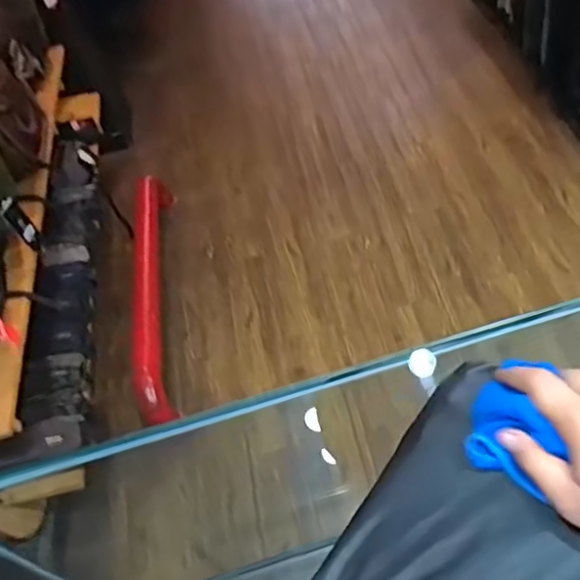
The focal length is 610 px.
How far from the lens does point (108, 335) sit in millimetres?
2449

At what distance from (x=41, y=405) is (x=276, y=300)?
99.7 cm

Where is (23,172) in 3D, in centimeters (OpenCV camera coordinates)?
(-73.5, -30.7, 212.4)

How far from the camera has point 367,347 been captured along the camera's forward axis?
89.96 inches

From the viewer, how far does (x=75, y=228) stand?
2448 millimetres

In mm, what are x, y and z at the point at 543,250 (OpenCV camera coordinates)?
(1010, -157, 2333)

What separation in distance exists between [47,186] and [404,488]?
83.39 inches

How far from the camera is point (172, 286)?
2.763 metres

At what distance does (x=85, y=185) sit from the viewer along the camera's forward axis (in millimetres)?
2603

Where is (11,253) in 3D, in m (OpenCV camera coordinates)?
(-0.707, -0.065, 1.900)

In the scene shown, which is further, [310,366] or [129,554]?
[310,366]

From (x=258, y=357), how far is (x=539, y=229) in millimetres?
1244

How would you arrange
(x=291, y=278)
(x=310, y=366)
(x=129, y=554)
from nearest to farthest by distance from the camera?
(x=129, y=554) < (x=310, y=366) < (x=291, y=278)

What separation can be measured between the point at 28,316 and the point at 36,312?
8.3 cm

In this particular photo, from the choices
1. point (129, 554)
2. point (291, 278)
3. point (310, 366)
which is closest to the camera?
point (129, 554)

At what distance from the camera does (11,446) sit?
170.2cm

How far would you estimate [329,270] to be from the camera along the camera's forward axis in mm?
2603

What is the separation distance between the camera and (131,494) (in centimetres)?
207.2

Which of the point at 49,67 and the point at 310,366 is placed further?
the point at 49,67

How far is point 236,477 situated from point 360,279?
94.4 centimetres

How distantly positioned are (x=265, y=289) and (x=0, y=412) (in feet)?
3.870

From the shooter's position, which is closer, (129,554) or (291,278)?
(129,554)

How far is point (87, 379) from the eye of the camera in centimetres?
196.0
